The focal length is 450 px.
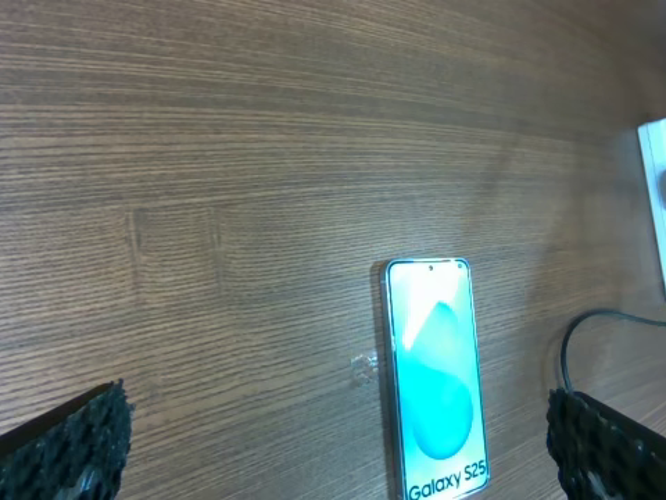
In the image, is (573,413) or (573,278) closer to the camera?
(573,413)

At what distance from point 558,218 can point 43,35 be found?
370 mm

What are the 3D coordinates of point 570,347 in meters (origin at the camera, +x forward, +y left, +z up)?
(0.362, -0.196, -0.081)

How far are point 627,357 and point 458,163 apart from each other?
265 mm

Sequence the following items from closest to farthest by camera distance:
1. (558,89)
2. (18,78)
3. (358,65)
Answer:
(18,78)
(358,65)
(558,89)

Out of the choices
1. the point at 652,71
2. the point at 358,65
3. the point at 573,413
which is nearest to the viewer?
the point at 573,413

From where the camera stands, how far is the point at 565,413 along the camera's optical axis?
0.302 feet

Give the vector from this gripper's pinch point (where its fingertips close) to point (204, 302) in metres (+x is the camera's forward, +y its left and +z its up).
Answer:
(0.116, 0.062, 0.010)

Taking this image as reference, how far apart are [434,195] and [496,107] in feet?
0.356

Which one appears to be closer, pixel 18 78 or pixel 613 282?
pixel 18 78

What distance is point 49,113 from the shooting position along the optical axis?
0.188 meters

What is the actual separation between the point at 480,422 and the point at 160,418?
19.4 centimetres

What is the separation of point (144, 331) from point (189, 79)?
0.398ft

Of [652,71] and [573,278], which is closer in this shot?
[573,278]

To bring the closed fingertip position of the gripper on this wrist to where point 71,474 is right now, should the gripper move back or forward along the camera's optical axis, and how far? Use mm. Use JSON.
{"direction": "back", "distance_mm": 17}

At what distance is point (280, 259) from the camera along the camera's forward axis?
9.24 inches

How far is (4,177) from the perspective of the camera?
17.7 centimetres

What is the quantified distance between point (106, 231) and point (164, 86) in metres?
0.074

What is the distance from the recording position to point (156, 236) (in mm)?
204

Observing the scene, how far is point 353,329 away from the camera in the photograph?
0.252 m

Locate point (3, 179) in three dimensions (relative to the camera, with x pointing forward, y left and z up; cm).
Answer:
(17.7, 12.7, 2.7)

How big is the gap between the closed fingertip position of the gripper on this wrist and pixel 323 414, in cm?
15.0

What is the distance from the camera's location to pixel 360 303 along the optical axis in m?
0.257

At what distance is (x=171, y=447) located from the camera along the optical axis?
195 millimetres

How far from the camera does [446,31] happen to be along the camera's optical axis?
0.331 metres

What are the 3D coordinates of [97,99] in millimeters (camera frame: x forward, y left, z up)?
(198, 102, 66)

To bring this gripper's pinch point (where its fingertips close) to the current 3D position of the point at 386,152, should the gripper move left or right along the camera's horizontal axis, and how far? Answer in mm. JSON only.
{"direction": "right", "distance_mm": 32}
